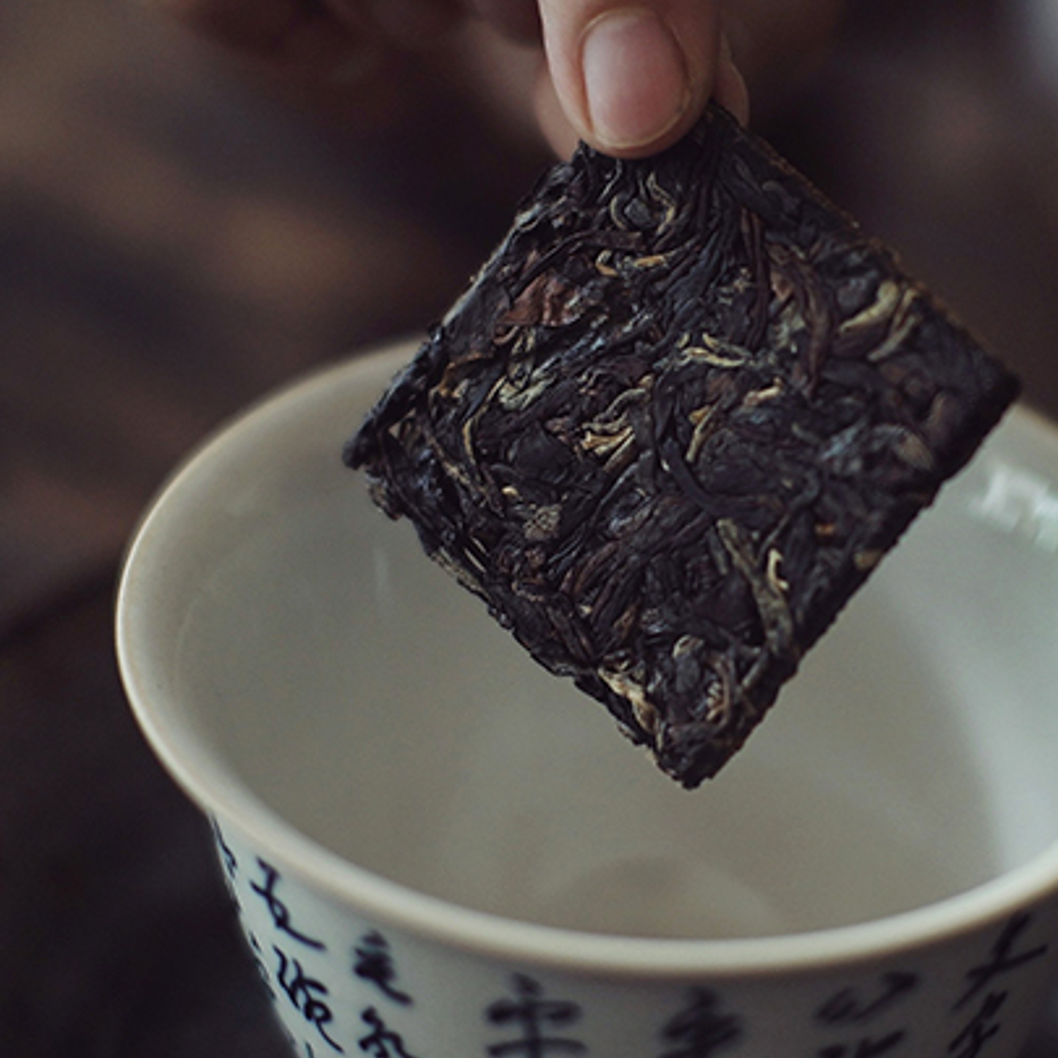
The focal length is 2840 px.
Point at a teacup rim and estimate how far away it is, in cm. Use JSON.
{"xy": [657, 949], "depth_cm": 19.6}
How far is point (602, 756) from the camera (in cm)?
26.6
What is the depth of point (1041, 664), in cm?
24.2
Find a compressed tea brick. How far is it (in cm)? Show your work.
Location: (680, 429)
Edge pixels: (529, 649), (832, 205)
Size in pixels = √((832 − 529)² + (649 − 205)²) = 538 px
Physical size ≈ 4.3 cm
Depth = focal length × physical size / size in pixels = 2840 × 4.3 / 538 = 22.7 cm
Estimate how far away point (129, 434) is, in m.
0.32
